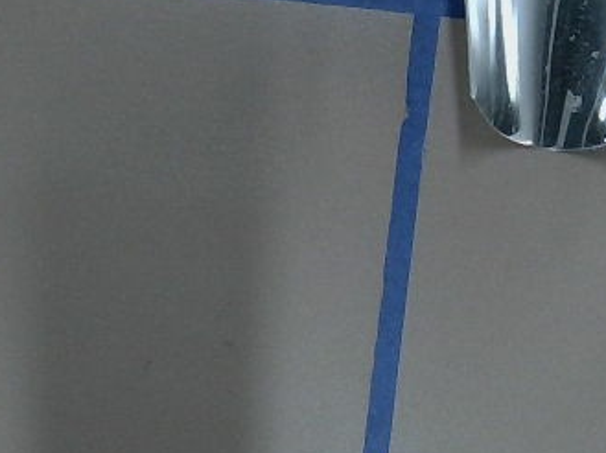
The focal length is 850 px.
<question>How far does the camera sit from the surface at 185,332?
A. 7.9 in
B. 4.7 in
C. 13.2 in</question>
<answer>C. 13.2 in</answer>
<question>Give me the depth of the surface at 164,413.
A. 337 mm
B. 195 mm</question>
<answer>A. 337 mm</answer>
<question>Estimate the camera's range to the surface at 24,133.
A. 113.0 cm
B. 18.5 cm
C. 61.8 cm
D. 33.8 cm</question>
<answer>D. 33.8 cm</answer>
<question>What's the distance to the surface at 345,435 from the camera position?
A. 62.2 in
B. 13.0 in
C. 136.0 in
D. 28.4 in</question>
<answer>B. 13.0 in</answer>
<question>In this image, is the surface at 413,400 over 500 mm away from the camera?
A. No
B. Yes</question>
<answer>A. No</answer>
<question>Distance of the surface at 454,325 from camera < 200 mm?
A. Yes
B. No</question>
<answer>B. No</answer>
